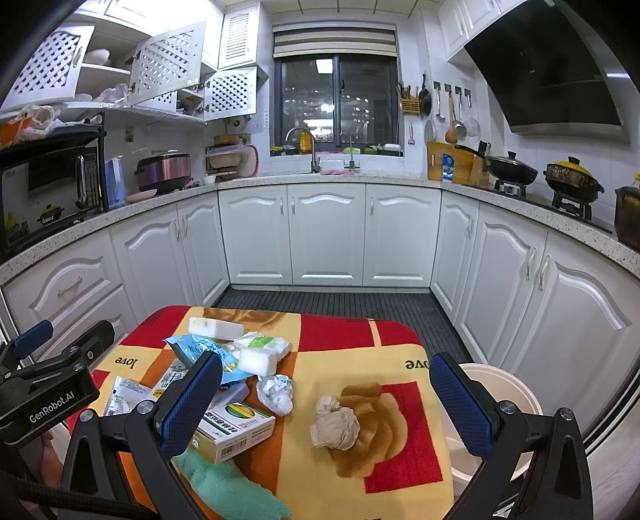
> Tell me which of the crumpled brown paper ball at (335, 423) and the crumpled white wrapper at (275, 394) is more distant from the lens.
the crumpled white wrapper
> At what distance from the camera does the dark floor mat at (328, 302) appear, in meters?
1.528 m
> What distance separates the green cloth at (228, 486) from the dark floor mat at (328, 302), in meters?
1.379 m
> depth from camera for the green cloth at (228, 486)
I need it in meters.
0.157 m
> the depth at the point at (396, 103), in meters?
1.581 m
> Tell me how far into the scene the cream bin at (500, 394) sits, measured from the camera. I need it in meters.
0.379 m
